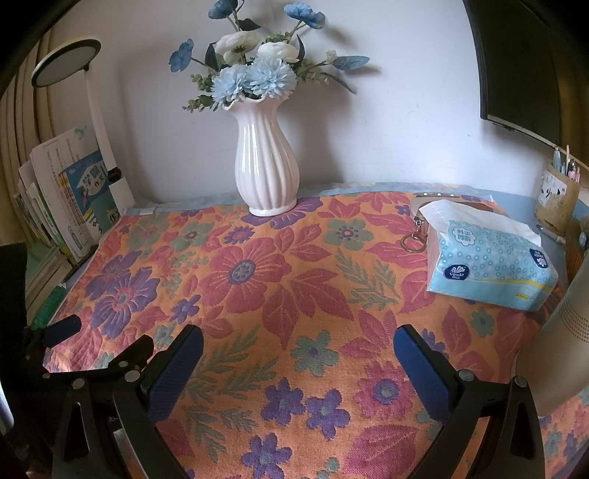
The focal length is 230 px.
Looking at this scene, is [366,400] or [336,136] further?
[336,136]

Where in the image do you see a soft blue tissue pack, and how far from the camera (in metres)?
(489, 262), 0.127 metres

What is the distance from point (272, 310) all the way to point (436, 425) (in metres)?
0.155

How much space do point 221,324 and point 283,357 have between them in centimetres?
6.4

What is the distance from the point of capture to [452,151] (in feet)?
1.068

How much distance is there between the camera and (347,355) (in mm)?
146

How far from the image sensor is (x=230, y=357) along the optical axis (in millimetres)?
156

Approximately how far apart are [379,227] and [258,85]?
0.741 ft

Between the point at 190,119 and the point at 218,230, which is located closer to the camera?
the point at 218,230

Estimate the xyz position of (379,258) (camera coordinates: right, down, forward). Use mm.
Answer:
(84, -3, 220)

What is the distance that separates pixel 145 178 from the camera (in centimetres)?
42.2

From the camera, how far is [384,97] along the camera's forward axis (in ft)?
0.953

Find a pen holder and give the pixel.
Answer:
(560, 198)

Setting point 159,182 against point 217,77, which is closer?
point 217,77

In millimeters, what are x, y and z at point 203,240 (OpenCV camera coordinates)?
(-129, -28, 294)

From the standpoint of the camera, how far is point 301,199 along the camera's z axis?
13.79 inches

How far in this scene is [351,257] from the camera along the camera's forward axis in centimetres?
22.8

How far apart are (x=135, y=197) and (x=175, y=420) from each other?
50.7cm

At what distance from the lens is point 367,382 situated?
0.128 meters

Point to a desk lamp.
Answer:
(66, 62)

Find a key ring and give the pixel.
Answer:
(413, 241)
